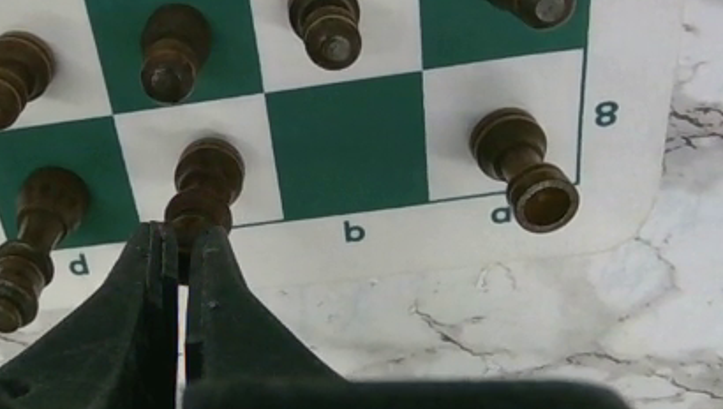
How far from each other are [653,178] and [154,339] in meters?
0.153

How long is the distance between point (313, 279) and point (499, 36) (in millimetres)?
80

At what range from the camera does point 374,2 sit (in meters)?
0.172

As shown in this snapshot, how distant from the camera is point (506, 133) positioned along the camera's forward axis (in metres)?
0.185

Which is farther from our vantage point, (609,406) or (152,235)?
(152,235)

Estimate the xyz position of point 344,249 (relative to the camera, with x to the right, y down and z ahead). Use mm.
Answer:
(-5, 12, 208)

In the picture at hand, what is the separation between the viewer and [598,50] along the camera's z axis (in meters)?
0.185

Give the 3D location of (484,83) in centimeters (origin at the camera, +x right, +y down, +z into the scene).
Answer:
(2.8, -2.9, 18.6)

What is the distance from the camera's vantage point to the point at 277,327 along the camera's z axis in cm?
9.5

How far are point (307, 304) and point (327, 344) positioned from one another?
16 millimetres

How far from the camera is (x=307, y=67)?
0.584 ft

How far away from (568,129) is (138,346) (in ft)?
0.452

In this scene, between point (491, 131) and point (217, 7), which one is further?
point (491, 131)

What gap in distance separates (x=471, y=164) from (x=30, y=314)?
111 mm

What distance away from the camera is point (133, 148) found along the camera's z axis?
0.601 ft

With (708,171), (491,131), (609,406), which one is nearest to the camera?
(609,406)

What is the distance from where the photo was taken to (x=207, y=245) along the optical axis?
12.5cm

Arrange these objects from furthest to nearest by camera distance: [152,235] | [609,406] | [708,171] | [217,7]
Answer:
[708,171], [217,7], [152,235], [609,406]

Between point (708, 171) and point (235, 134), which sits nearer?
point (235, 134)

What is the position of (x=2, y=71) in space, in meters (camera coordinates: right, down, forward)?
(-0.075, -0.028, 0.149)

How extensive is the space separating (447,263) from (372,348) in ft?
0.117

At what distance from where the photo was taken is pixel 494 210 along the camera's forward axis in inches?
8.13

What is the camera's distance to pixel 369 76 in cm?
18.1
